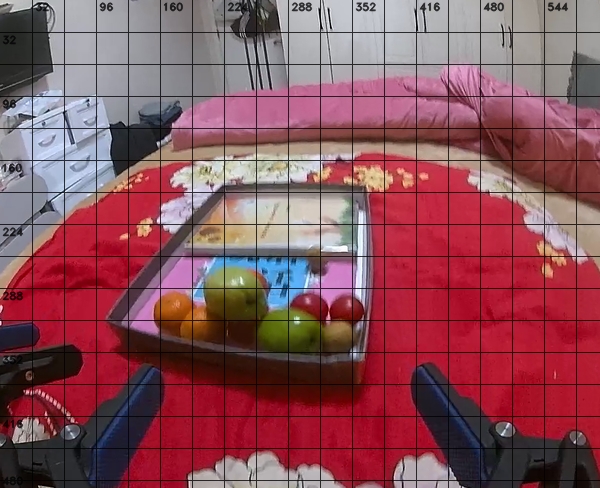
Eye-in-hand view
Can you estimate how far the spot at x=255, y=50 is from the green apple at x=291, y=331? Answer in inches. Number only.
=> 138.7
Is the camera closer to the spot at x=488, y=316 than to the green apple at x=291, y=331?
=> No
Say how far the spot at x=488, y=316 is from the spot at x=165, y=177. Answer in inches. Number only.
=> 24.6
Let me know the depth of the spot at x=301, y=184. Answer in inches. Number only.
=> 17.8
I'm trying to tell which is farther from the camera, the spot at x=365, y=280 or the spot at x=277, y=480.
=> spot at x=365, y=280
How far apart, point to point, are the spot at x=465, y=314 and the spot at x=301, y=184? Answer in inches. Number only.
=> 11.7
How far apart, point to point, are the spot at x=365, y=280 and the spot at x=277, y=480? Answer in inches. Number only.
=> 7.5
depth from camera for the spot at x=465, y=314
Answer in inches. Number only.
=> 9.5
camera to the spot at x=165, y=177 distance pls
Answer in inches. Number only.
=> 23.4
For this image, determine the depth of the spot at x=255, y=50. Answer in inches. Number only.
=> 112.6
